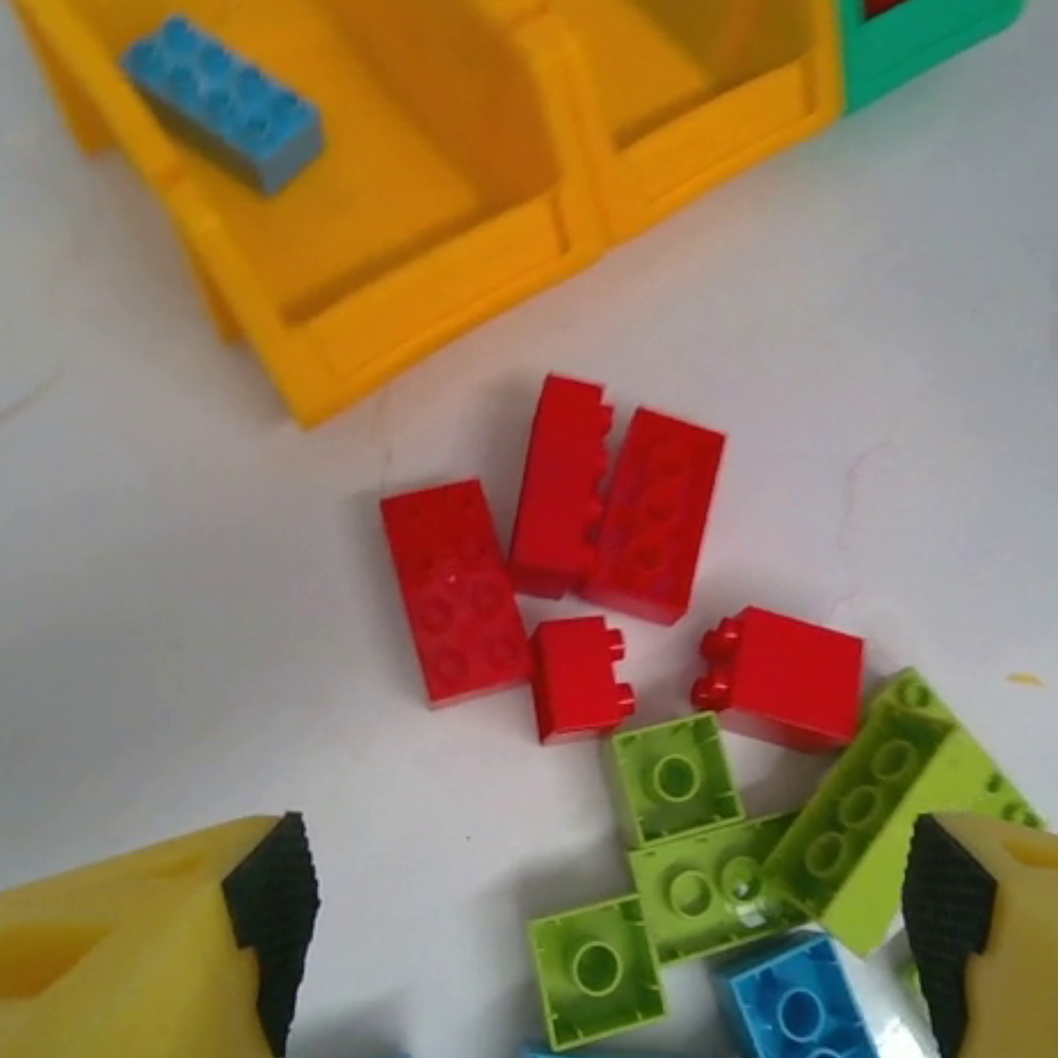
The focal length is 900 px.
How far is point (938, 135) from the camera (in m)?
0.40
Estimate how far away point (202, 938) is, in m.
0.07
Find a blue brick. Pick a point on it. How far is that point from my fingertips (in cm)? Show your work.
Where the fingertips would meet: at (605, 858), depth ≈ 9.4 cm
Blue brick: at (206, 92), depth ≈ 30.7 cm
Forward = object depth − fingertip depth = 30.7 − 9.4 = 21.3 cm
Right of the fingertips ≈ -13.4 cm
Down from the fingertips ≈ -18.3 cm
Straight-line distance = √(forward² + right² + down²) = √(21.3² + (-13.4)² + (-18.3)²) = 31.1 cm
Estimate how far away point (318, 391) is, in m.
0.26
